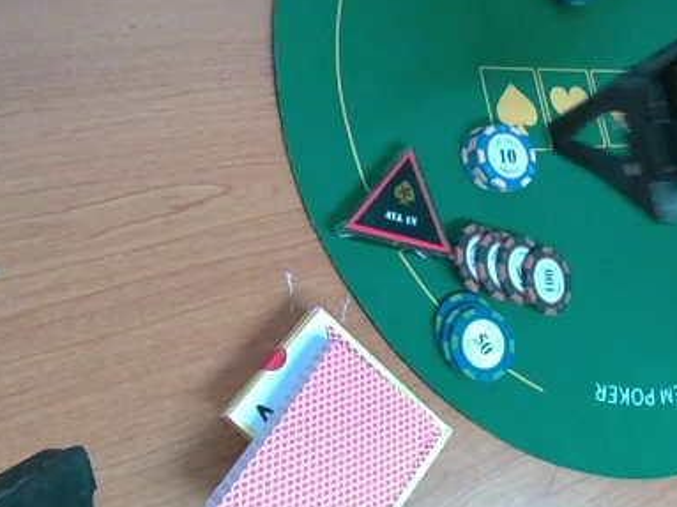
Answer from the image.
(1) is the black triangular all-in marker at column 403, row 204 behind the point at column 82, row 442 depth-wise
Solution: Yep.
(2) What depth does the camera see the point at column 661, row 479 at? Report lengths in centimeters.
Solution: 40.4
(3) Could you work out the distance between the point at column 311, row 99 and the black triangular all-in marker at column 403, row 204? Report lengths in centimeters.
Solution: 7.4
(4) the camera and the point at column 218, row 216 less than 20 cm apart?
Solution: Nope.
